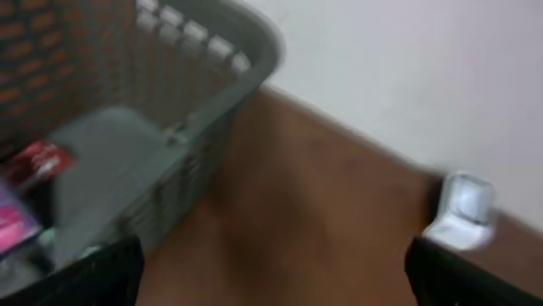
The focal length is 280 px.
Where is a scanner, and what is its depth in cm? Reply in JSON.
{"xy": [462, 206], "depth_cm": 50.3}
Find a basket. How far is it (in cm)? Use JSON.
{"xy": [246, 51], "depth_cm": 28.3}
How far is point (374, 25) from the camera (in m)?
0.475
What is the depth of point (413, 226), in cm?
53.1
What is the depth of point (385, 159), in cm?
62.0
